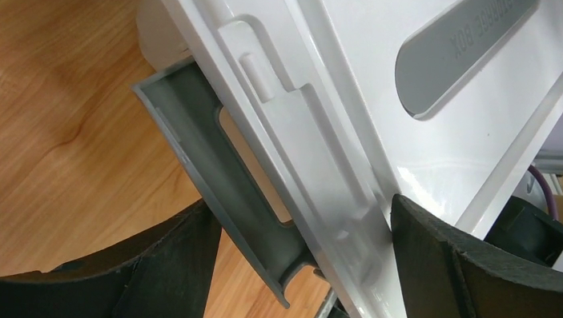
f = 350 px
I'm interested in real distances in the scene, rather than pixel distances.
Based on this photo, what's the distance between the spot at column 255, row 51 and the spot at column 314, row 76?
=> 2.1cm
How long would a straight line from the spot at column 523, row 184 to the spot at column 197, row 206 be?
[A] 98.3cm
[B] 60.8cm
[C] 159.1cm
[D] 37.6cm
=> B
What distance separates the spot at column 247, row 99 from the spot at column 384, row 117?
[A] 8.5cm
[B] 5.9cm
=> B
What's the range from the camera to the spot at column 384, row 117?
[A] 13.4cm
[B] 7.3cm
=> A
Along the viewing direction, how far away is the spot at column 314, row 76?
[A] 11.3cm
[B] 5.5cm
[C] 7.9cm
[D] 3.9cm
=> A
